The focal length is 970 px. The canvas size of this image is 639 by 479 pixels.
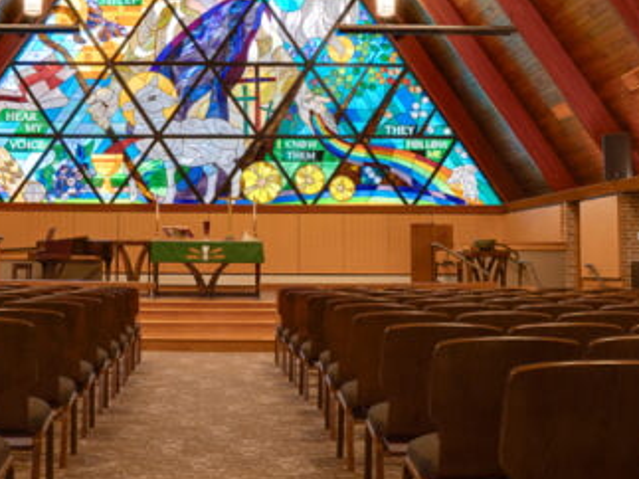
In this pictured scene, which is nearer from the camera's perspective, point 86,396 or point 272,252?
point 86,396

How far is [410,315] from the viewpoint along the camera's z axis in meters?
4.14

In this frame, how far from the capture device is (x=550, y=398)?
219 cm

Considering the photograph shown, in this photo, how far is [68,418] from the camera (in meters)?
4.77

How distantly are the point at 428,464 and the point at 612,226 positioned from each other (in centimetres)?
1159

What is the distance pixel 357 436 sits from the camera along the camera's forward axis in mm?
5685

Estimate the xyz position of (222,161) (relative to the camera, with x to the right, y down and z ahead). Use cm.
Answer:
(-177, -143, 1757)

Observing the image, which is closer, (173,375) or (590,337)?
(590,337)

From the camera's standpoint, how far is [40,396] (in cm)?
401

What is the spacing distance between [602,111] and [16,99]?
10.1 metres

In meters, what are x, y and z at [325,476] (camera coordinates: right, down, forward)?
(0.02, 1.04, 4.45)

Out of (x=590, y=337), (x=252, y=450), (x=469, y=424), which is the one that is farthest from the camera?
(x=252, y=450)

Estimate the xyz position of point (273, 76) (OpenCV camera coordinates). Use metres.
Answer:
(-0.83, -2.99, 17.57)

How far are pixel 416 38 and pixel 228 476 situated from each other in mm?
13428

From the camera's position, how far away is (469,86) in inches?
654

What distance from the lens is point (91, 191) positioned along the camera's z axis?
17390 mm

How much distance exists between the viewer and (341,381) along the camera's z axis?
4736 millimetres

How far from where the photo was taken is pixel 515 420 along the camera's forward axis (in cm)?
221

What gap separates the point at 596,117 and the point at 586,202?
2.55 metres

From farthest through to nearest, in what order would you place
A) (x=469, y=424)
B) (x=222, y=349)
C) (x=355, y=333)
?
(x=222, y=349), (x=355, y=333), (x=469, y=424)

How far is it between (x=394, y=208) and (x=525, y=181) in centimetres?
236

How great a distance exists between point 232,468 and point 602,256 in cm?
1078

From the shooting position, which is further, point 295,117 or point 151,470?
point 295,117
